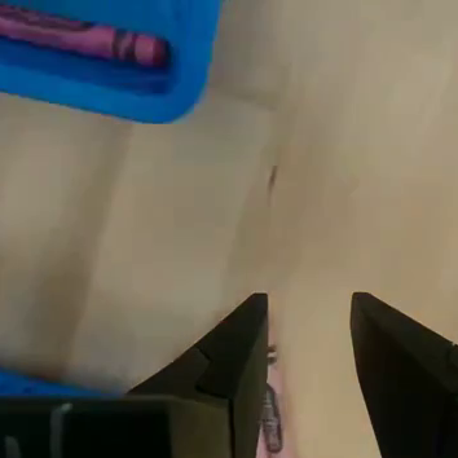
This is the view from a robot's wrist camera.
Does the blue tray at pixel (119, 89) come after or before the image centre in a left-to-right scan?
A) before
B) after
A) before
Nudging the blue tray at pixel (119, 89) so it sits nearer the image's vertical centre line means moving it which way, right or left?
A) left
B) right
B) right
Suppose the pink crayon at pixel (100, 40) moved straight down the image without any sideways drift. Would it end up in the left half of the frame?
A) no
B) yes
B) yes
